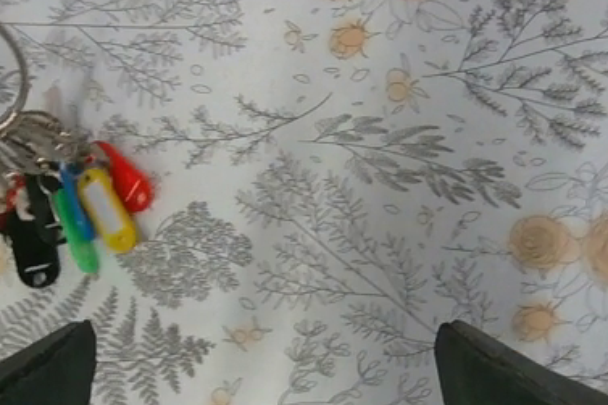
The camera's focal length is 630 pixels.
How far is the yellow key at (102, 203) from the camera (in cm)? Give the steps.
True size ≈ 4.8 cm
Edges: (86, 170), (126, 251)
Apparent size = √((126 - 86)² + (251 - 170)²) = 90 px
Depth = focal length · true size / apparent size = 630 · 4.8 / 90 = 33.6 cm
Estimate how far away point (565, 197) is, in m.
0.309
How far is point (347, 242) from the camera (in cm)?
32.7
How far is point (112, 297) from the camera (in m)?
0.348
